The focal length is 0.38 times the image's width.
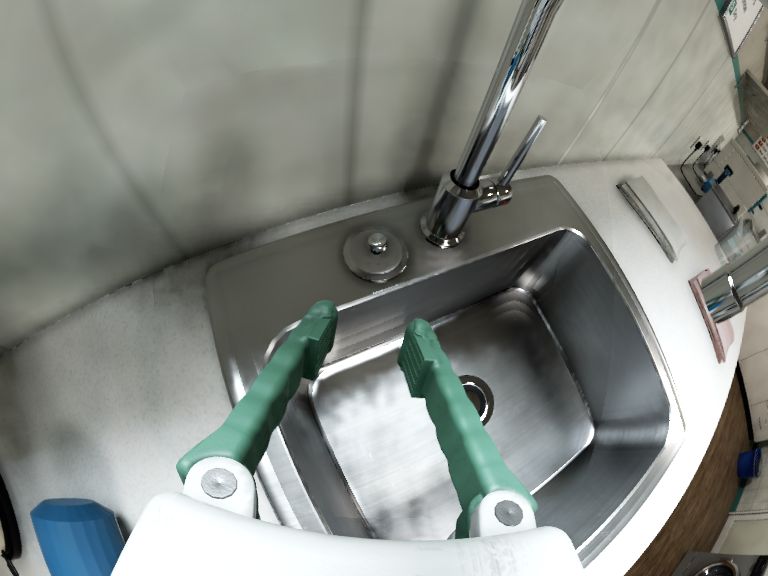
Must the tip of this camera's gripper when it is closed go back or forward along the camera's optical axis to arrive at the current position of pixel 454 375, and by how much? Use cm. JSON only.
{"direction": "back", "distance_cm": 4.3}

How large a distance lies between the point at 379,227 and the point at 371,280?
6.5 centimetres

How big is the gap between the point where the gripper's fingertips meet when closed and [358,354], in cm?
26.6

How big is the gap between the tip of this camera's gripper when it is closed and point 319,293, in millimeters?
120

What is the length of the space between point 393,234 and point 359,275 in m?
0.061

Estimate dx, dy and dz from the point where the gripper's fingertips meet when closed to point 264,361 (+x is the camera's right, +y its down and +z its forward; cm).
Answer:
(-9.9, 3.8, 7.1)

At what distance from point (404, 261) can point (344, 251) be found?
0.062 meters

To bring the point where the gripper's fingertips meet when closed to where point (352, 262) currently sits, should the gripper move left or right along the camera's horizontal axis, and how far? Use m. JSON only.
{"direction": "left", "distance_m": 0.022}

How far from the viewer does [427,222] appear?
1.033 ft

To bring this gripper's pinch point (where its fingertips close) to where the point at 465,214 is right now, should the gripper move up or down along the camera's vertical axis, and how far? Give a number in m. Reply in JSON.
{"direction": "up", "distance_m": 0.101}

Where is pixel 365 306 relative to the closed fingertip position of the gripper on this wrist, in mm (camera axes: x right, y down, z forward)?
(-10, -10, 122)

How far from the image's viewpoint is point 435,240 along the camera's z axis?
31.4 cm

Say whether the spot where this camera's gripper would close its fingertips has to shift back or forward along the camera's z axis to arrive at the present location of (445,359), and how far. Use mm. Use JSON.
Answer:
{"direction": "back", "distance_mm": 31}

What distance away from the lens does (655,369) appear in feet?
0.949

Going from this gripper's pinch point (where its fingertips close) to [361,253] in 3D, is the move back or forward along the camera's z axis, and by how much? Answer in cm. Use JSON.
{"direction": "forward", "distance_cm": 12.0}

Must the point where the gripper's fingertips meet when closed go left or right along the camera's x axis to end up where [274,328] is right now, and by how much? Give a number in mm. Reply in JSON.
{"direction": "left", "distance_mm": 93}

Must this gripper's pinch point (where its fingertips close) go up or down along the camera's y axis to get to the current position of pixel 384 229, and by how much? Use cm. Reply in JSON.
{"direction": "up", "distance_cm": 9.2}

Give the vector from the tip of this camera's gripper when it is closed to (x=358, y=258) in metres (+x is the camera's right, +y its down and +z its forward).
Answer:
(-0.017, -0.058, 0.118)

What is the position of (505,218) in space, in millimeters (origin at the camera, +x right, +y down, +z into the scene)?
(158, -91, 353)

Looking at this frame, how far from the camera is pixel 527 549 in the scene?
40 millimetres
